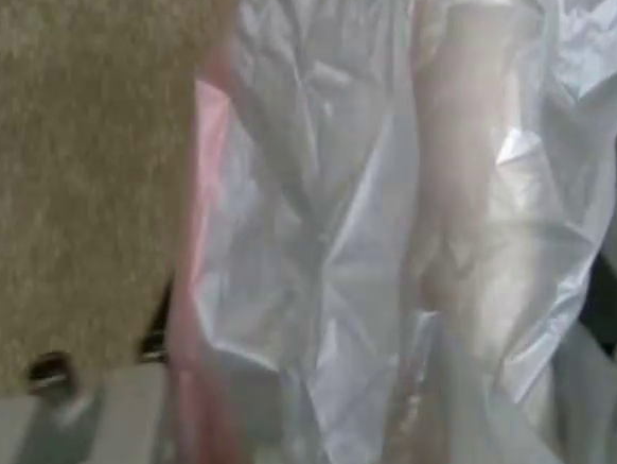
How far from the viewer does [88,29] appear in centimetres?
35.7

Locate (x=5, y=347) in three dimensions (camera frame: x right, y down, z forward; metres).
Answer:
(-0.173, 0.050, 0.304)

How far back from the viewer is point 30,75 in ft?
1.116

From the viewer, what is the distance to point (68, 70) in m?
0.347

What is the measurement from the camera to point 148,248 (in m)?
0.337

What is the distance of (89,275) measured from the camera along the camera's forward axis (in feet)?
1.064

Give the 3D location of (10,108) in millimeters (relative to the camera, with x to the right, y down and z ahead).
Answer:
(-188, -58, 333)

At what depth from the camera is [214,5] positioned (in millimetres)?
386

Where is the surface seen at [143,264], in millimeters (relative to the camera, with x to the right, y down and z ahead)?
(-104, 16, 334)

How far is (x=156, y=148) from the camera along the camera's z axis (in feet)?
1.154

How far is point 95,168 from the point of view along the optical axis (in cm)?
33.9

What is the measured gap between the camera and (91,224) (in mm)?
331
